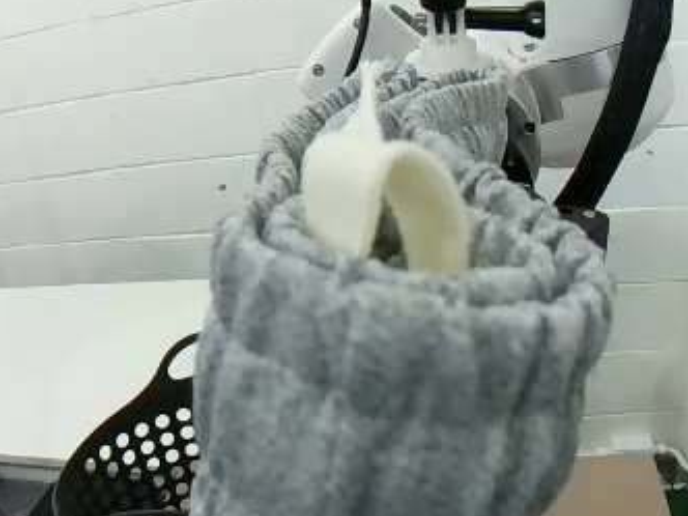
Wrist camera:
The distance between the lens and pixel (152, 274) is 1.9 m.
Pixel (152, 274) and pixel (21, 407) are 0.8 m apart.
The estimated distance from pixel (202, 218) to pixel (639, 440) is 1.3 m.
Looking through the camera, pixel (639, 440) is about 1.9 m away.
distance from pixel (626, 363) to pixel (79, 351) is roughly 1.3 m
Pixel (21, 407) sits 1.1 m from the camera.
